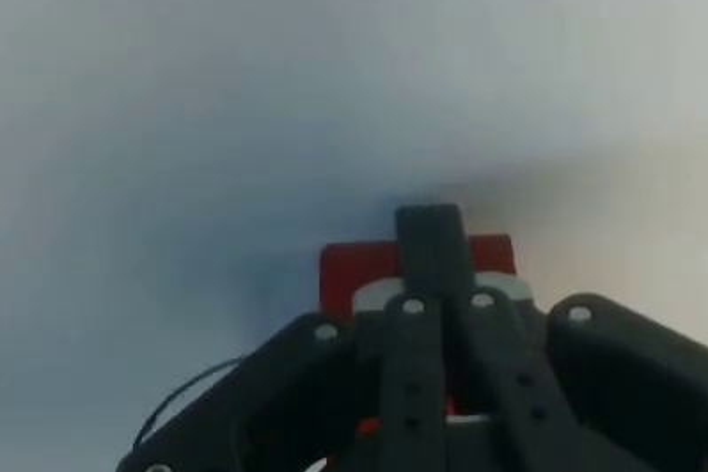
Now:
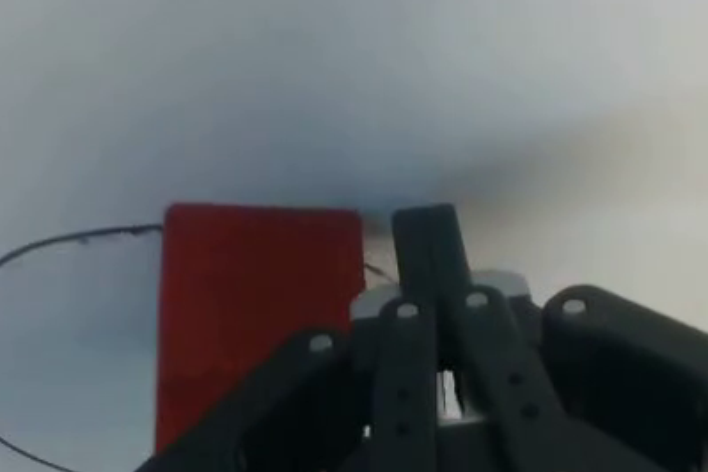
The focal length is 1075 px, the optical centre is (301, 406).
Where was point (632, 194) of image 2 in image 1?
out of view
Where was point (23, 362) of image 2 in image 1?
hidden
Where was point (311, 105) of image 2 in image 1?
[534, 259]
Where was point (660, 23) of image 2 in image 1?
out of view
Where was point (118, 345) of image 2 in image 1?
hidden
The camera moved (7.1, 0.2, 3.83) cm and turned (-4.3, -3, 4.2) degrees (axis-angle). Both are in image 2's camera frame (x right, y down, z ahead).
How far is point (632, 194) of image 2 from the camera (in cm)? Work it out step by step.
Match in image 1: out of view, so can't triangulate
Depth ≈ 27.2 cm
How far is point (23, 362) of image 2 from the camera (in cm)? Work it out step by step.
Match in image 1: hidden, so can't triangulate
Depth ≈ 32.7 cm
